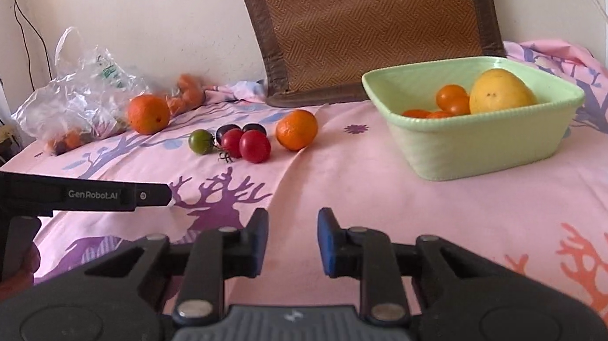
Answer false or true: the red tomato near 256,147 is to the right of the yellow fruit near 496,89.
false
Which side of the photo is the small orange tomato near 448,93 on, right or left?
right
Reading the picture upward from its lower edge, which comes last, the red tomato near 256,147 or the small orange tomato near 448,93?
the small orange tomato
Bucketing x into two bins where bin 0 is the right half, which does the small orange tomato near 448,93 fall in, column 1 or column 0?
column 0
